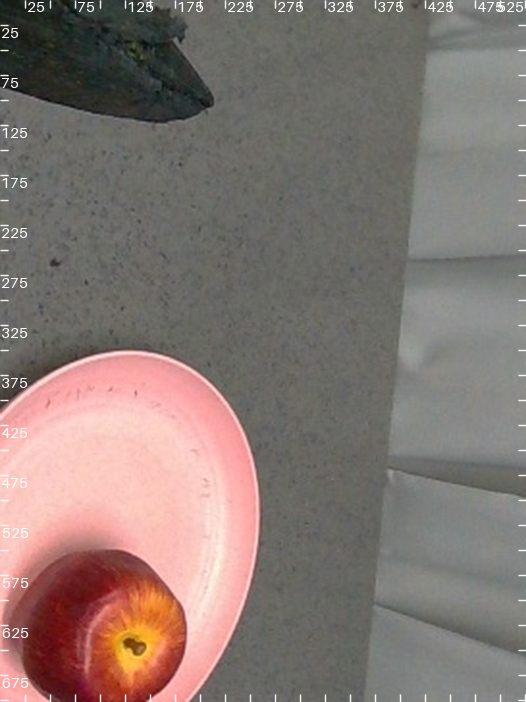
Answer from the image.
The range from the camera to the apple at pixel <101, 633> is 14.4 in.
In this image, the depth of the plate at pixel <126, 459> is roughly 18.2 in.
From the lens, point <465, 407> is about 26.8 in away.
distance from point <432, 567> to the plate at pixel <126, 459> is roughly 13.7 in
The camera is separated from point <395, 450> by 28.2 in.
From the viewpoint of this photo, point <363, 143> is 26.4 in away.
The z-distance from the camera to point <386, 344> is 28.2 in.
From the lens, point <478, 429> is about 26.4 in away.
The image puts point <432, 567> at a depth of 26.9 in.
